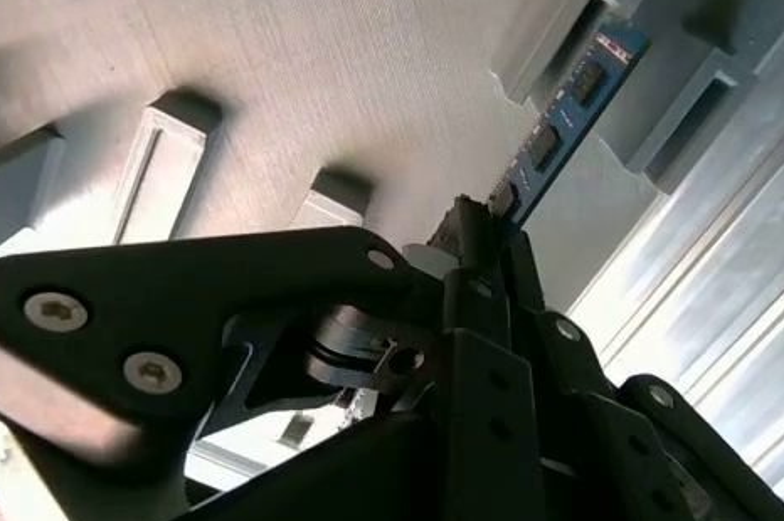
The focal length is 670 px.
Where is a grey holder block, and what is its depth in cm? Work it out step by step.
Location: (177, 125)
Edges: (128, 158), (191, 184)
Span in pixels = sqrt((191 - 128)**2 + (184 - 158)**2) = 68 px
Actual span ~ 1.8 cm
Distance from the camera = focal length * actual span / span in pixels = 670 * 1.8 / 68 = 17.7 cm
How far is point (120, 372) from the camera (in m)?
0.074
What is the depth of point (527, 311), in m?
0.131
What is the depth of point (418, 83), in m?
0.181
